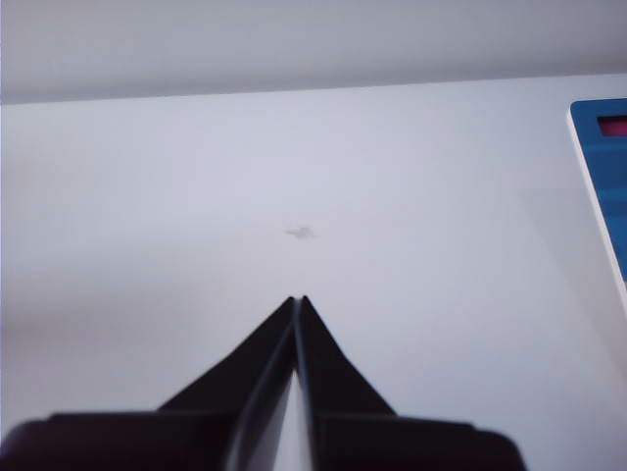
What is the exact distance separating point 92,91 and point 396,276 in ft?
1.354

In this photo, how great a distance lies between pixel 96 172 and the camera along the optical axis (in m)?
0.412

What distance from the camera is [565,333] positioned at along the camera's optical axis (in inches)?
10.52

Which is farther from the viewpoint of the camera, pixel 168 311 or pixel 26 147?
pixel 26 147

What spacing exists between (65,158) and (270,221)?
23.5 cm

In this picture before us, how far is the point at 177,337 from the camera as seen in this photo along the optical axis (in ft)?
0.907

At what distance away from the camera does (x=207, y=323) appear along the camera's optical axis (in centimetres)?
28.3

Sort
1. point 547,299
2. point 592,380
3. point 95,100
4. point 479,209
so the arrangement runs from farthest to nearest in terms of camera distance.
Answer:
point 95,100, point 479,209, point 547,299, point 592,380

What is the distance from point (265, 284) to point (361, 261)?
0.068 meters

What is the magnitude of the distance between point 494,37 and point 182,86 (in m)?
0.337

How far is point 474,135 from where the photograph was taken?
433 mm

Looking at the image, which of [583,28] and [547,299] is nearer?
[547,299]

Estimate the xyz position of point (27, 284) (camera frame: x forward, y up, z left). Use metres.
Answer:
(0.314, -0.033, 0.207)

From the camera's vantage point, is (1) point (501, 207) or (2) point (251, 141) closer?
(1) point (501, 207)

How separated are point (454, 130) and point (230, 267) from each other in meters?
0.266

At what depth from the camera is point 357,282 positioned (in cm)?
30.1

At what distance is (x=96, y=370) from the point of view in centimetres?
26.2

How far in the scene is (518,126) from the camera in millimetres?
445

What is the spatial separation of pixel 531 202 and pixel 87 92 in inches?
18.60

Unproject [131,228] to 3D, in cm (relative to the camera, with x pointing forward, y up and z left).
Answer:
(34.9, 0.7, 14.9)

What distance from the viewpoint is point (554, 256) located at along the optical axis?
309 mm

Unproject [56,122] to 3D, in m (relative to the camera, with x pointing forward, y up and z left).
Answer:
(0.493, 0.126, 0.293)

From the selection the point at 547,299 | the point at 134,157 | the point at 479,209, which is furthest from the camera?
the point at 134,157
